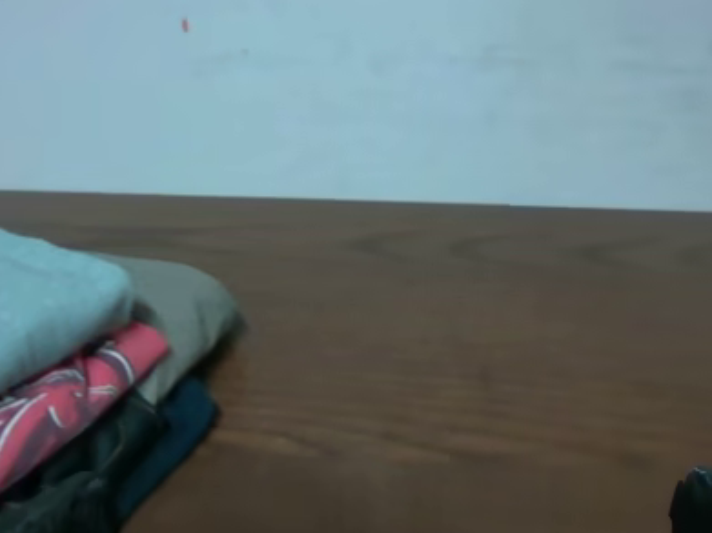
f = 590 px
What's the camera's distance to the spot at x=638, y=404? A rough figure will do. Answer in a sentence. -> The z-distance from the camera to the spot at x=638, y=404 is 0.34 m.
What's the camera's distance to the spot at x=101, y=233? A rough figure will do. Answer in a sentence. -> The z-distance from the camera to the spot at x=101, y=233 is 0.55 m.
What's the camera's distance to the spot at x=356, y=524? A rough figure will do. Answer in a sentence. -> The z-distance from the camera to the spot at x=356, y=524 is 0.28 m.
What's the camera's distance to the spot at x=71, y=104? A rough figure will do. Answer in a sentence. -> The z-distance from the camera to the spot at x=71, y=104 is 0.61 m.
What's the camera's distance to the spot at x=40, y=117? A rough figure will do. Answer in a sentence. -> The z-distance from the camera to the spot at x=40, y=117 is 0.62 m.
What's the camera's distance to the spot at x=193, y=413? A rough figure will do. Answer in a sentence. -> The z-distance from the camera to the spot at x=193, y=413 is 0.33 m.
